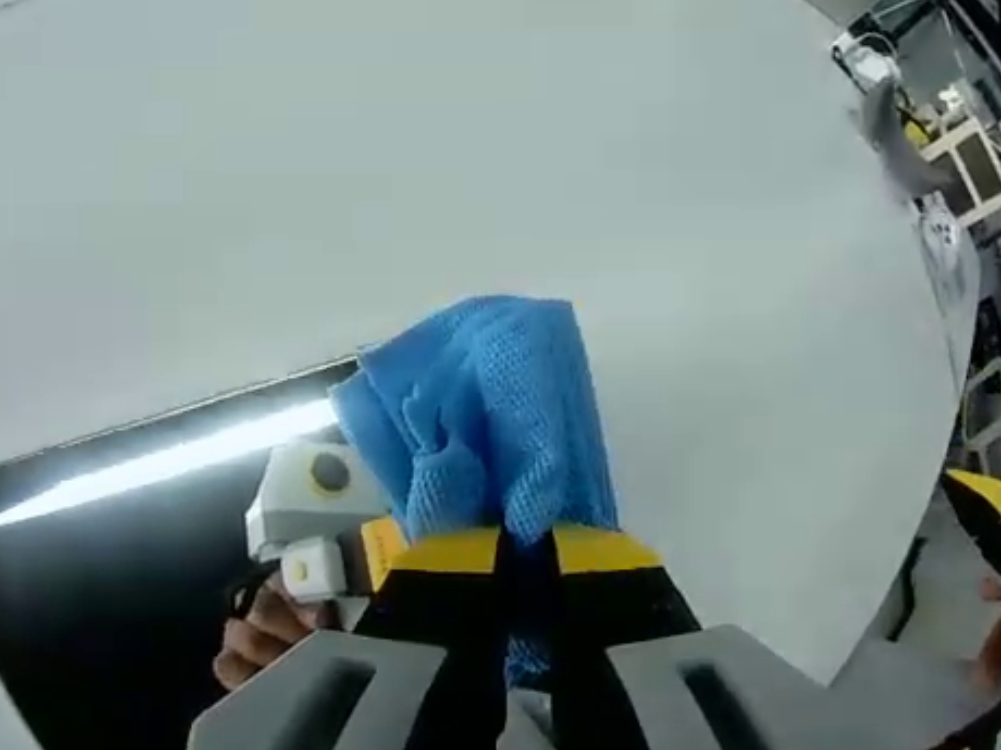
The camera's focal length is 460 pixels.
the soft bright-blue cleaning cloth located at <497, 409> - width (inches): 2.6
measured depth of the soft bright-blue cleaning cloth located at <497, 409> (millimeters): 116
